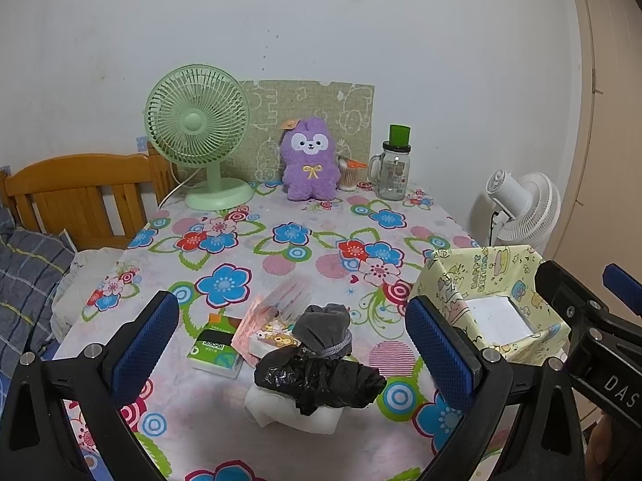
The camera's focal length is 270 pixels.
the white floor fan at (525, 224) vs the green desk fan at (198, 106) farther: the white floor fan
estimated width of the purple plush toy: 123 mm
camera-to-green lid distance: 596 mm
